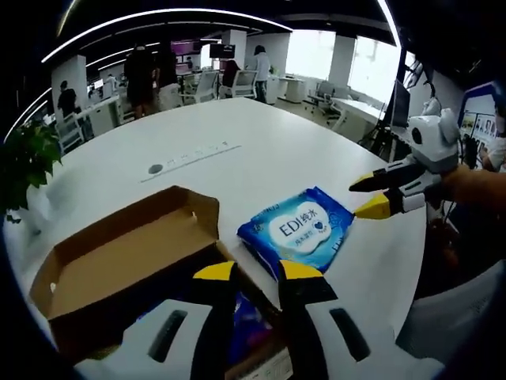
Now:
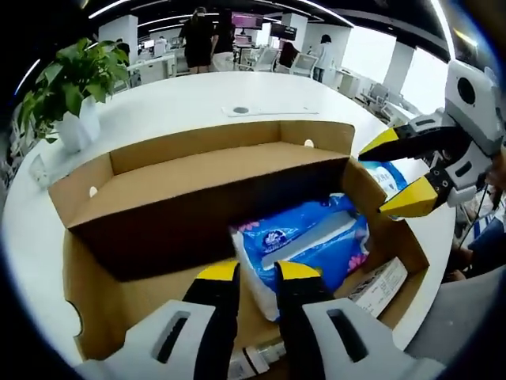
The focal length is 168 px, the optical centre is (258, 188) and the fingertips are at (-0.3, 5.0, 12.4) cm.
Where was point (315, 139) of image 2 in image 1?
[196, 213]
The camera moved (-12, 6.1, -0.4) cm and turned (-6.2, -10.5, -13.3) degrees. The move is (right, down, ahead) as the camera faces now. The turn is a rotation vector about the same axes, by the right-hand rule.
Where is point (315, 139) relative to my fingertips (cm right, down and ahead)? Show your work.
Same point in image 1: (196, 213)
Lens distortion: too large to triangulate
Depth ≈ 21.3 cm
Right of the camera ≈ 7.8 cm
Down from the camera ≈ -6.6 cm
Offset = (right, down, depth) - fingertips = (7.8, -6.6, 21.3) - (-0.3, 5.0, 12.4) = (8.1, -11.6, 8.9) cm
Would closing now pinch that exact spot? no
